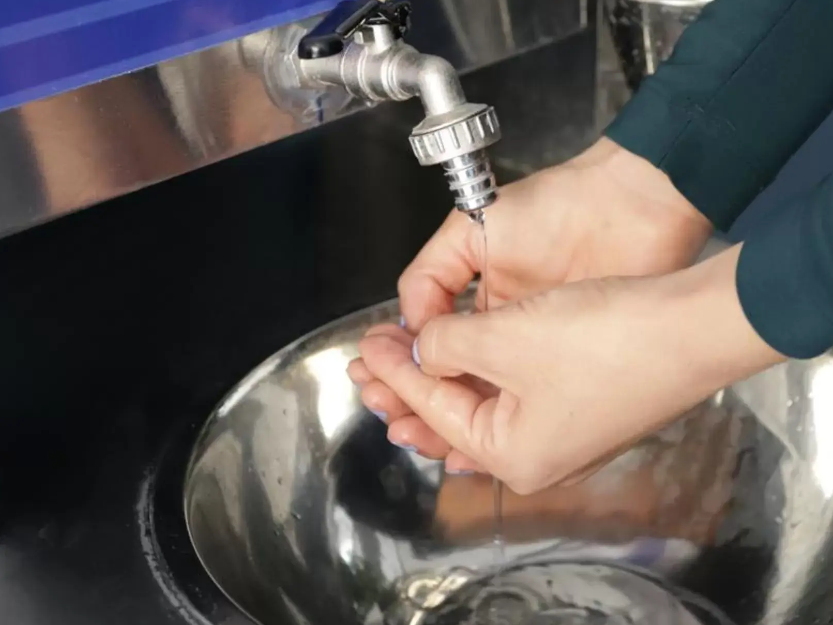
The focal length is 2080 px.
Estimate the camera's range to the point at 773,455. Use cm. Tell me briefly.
The point at 773,455 sits about 95.6 centimetres away.

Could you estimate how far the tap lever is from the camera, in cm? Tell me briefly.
Maybe 85.0 centimetres.

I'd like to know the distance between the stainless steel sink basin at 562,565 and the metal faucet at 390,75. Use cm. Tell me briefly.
About 25.1 centimetres apart.

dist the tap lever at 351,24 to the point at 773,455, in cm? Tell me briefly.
About 28.3 centimetres, straight-line.

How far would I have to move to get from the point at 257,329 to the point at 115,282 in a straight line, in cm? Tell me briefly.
7.2 centimetres or so.

